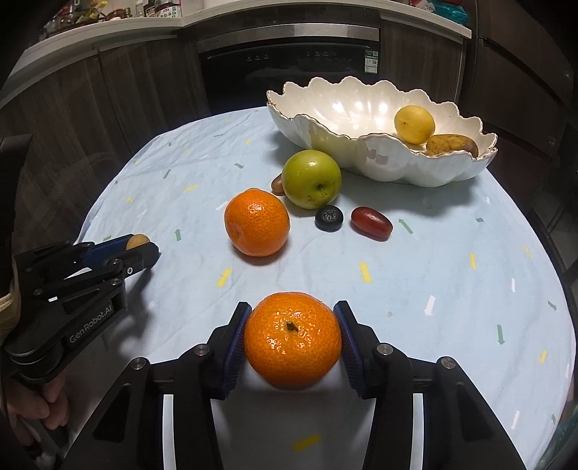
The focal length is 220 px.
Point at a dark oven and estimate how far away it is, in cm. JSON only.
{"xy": [289, 68], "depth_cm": 54.5}
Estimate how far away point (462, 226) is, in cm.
15.9
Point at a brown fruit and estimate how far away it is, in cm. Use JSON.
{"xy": [137, 241], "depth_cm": 14.8}
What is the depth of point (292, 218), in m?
0.179
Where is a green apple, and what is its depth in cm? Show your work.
Location: (312, 179)
Edges: (282, 172), (340, 187)
Apparent size = √((340 - 282)² + (187 - 172)²) = 60 px
True size ≈ 4.7 cm
Distance = focal length · true size / apparent size = 220 · 4.7 / 60 = 17.2 cm
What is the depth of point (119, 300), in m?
0.088
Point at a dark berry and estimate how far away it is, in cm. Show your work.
Location: (328, 218)
Edges: (314, 218), (343, 218)
Apparent size = 343 - 314 = 29 px
True size ≈ 2.2 cm
Distance = focal length · true size / apparent size = 220 · 2.2 / 29 = 16.7 cm
